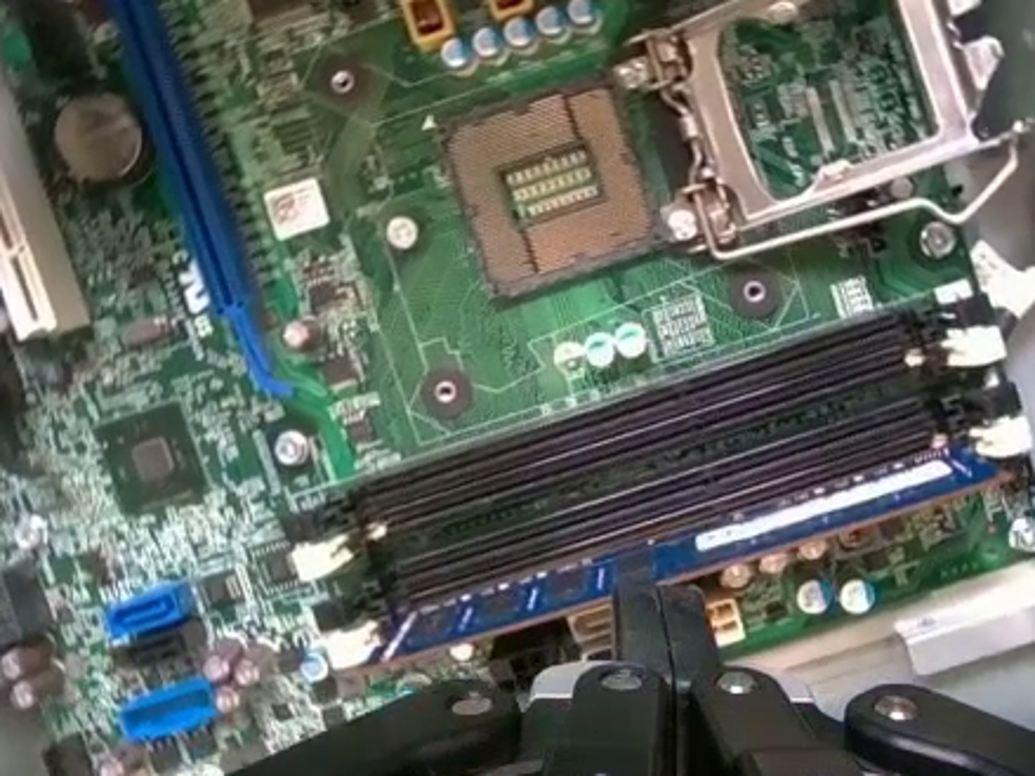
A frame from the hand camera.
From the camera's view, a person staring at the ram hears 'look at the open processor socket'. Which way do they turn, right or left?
left
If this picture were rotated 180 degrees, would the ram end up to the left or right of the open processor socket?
left
